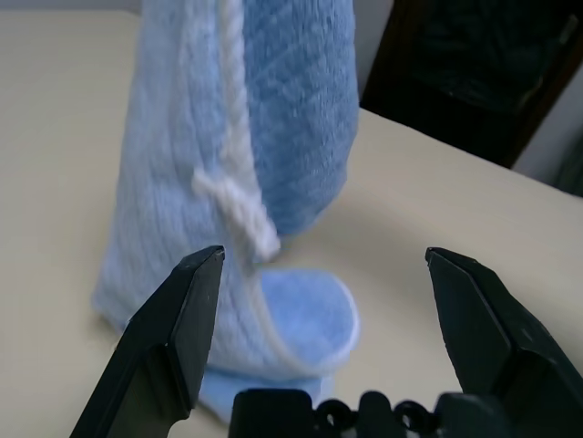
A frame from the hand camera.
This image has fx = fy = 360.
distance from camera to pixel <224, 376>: 22.2 cm.
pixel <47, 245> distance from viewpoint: 28.9 cm.
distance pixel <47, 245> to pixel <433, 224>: 39.4 cm.
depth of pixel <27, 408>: 20.2 cm.
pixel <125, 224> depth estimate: 20.8 cm.
